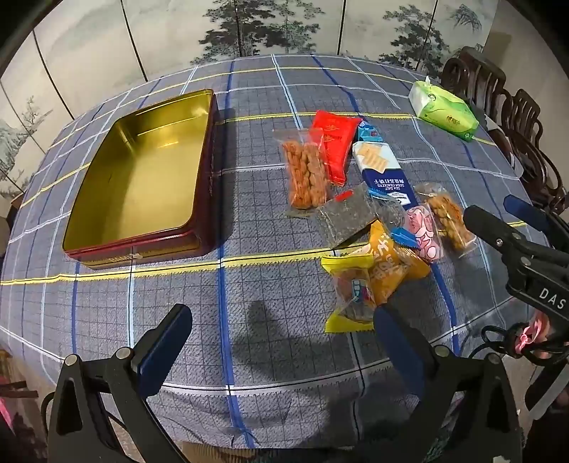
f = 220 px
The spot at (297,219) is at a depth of 209 mm.
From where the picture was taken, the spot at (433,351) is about 62 mm away.
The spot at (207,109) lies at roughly 274 mm from the camera.
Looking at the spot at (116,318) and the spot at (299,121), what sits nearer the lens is the spot at (116,318).
